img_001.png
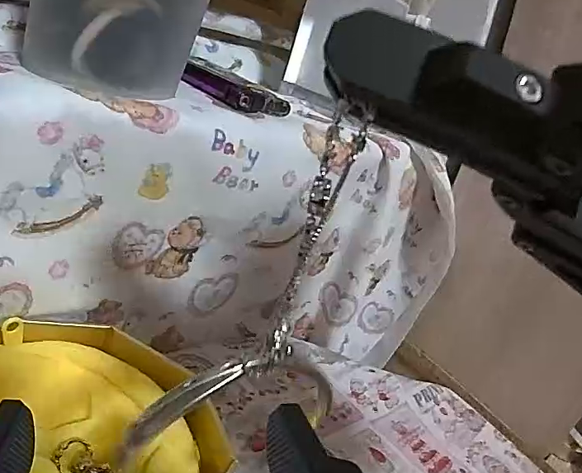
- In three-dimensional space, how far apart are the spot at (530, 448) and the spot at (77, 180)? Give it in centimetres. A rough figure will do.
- ~39 centimetres
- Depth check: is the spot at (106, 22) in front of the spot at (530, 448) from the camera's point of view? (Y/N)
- Y
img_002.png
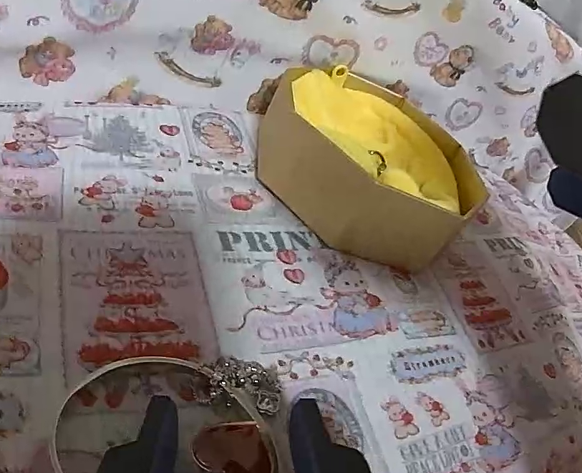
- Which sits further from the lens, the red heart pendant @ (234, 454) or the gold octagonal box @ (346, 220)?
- That would be the gold octagonal box.
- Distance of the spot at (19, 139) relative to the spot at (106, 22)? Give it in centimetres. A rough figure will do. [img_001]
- About 6 centimetres apart.
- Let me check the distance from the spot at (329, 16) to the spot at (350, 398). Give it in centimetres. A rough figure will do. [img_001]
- Around 25 centimetres, point to point.
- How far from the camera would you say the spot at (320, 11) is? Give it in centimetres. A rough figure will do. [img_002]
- I'd say 22 centimetres.
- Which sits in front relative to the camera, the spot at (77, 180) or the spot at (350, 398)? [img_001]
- The spot at (77, 180), I think.
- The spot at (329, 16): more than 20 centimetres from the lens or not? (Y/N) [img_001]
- Y
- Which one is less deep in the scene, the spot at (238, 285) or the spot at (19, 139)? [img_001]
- The spot at (19, 139), by the look of it.
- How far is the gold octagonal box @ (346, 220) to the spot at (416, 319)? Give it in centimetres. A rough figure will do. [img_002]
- Roughly 5 centimetres.
